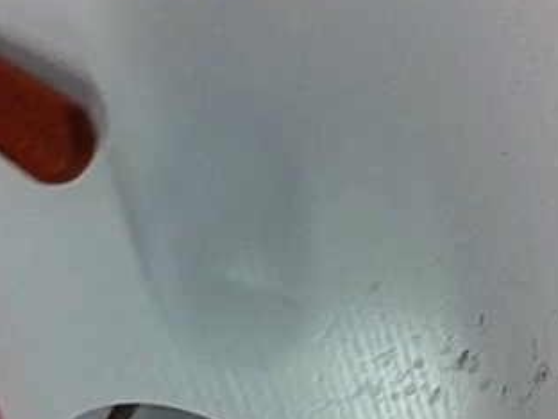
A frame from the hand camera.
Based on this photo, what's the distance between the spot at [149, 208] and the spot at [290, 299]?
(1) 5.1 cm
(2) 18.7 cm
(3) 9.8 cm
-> (1)
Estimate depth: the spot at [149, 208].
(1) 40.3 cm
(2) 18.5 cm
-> (2)
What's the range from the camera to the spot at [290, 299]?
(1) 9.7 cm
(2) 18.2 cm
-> (2)
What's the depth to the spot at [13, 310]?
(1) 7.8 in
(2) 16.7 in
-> (1)
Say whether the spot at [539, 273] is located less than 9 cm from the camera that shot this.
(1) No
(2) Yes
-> (1)
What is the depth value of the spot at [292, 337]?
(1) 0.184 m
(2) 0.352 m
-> (1)
